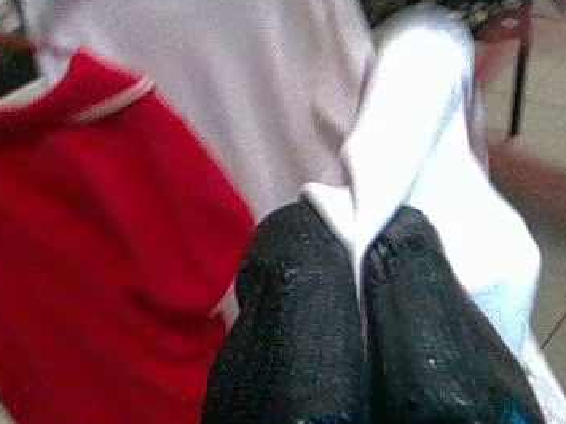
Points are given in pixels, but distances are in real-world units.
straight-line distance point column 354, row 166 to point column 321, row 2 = 64.9cm.
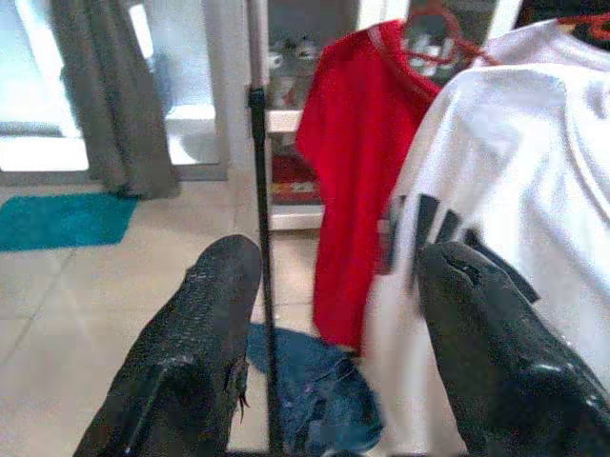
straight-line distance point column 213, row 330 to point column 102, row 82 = 142.0cm.
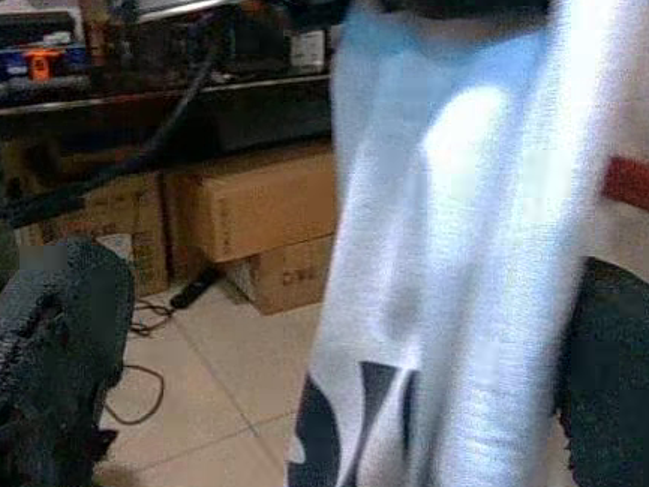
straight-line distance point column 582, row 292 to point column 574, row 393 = 1.4cm.
